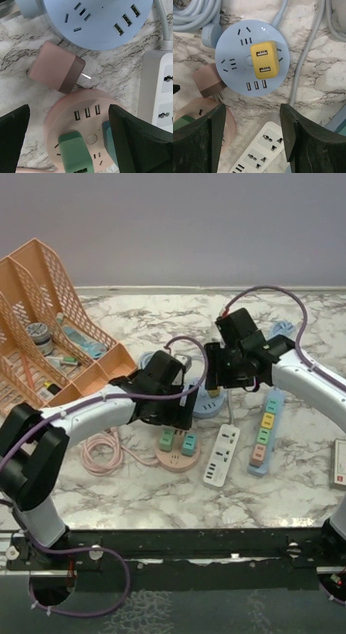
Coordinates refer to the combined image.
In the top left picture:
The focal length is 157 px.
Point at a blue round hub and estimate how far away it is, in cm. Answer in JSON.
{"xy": [99, 25], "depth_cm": 14.6}
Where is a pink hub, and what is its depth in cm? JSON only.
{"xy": [86, 117], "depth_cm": 17.6}
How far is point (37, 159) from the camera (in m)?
0.21
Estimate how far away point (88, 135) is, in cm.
18.3
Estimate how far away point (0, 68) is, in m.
0.16
